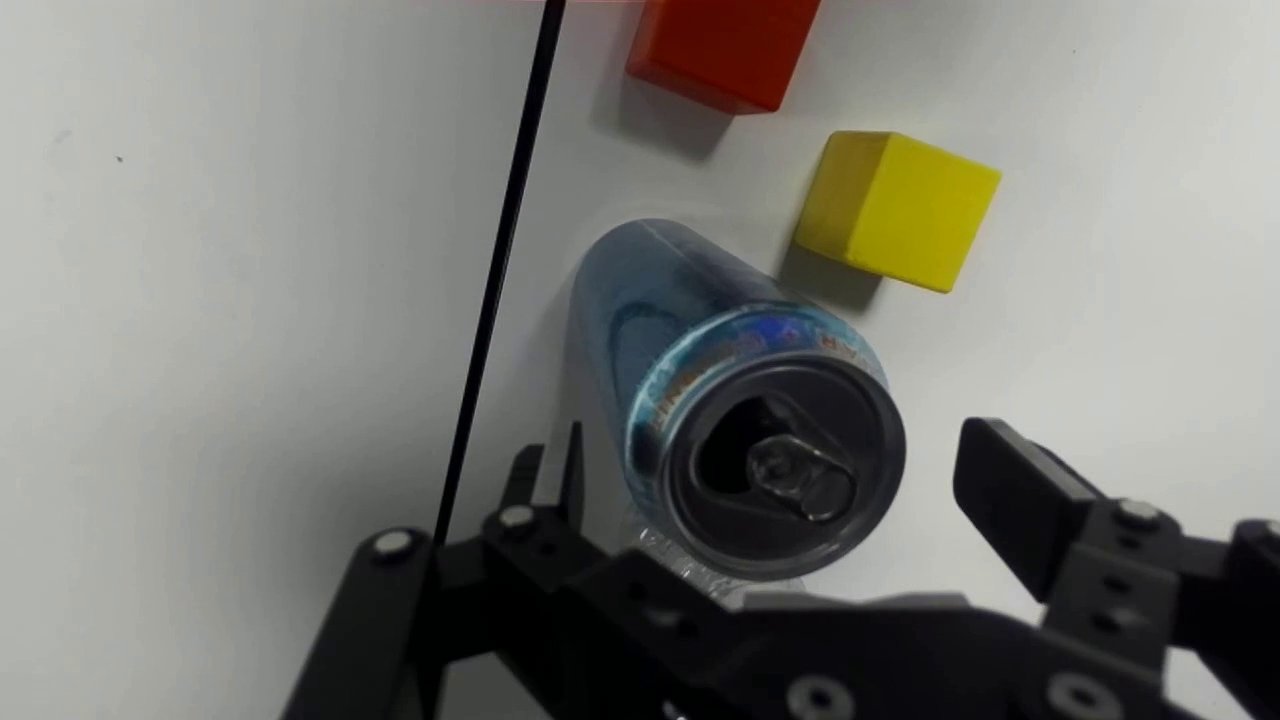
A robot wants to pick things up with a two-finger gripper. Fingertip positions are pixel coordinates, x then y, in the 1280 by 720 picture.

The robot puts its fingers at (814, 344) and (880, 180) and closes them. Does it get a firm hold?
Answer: No

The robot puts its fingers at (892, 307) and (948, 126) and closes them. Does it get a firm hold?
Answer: Yes

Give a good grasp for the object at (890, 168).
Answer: [[845, 281], [916, 131]]

